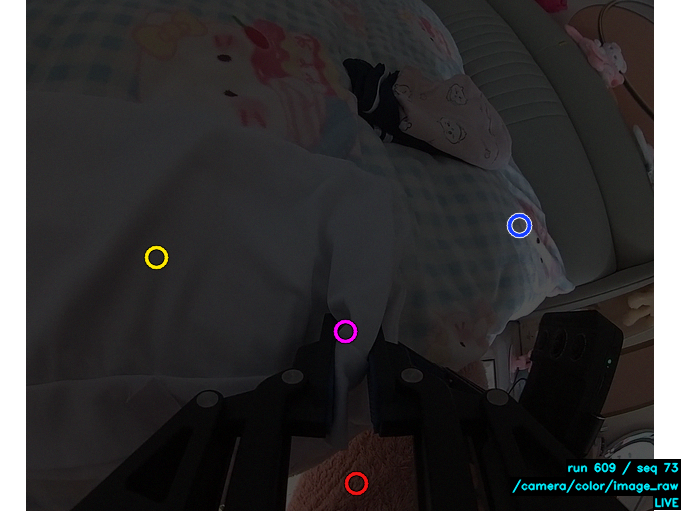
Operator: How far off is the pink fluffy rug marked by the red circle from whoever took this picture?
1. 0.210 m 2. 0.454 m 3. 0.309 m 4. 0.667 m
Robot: 1. 0.210 m
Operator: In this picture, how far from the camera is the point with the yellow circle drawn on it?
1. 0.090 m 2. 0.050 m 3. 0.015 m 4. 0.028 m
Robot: 1. 0.090 m
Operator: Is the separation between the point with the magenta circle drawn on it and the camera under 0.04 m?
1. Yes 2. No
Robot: 2. No
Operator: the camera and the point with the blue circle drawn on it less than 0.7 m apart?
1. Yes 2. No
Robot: 1. Yes
